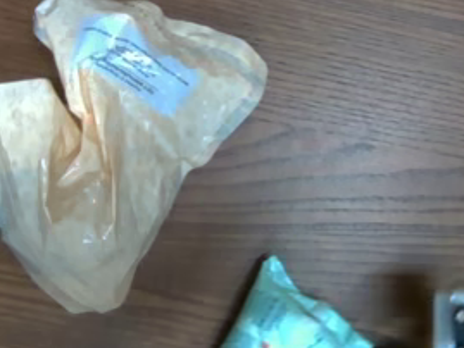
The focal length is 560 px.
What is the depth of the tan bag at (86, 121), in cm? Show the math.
Actual size ≈ 16.1 cm
Edges: (5, 241), (161, 12)
Apparent size = √((161 − 5)² + (241 − 12)²) = 277 px
Distance from the camera = focal length × actual size ÷ apparent size = 560 × 16.1 ÷ 277 = 32.5 cm
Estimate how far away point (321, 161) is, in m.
0.373
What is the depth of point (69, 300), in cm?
35.2
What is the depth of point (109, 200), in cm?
32.1
